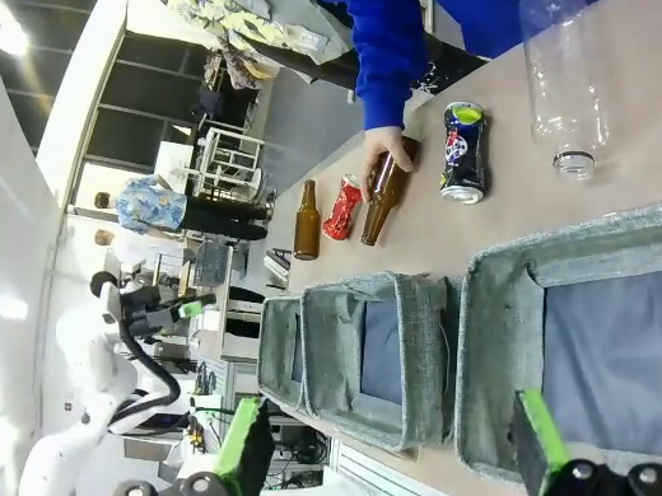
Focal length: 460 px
how far is the dark can at (465, 120) from the crushed red can at (338, 224) in real life
Give it in millimeters. Tell me briefly.
It comes to 383 mm.
In this image, is the dark can at (465, 120) narrower than 60 mm? Write 1 for yes and 0 for no.
1
Please report the distance between the lens and the crushed red can at (338, 224). Give it in millimeters. Tell me briefly.
About 881 mm from the camera.
Estimate how far from the lens the dark can at (465, 120) is. Give it in millimeters. Tell me briefly.
Close to 569 mm.
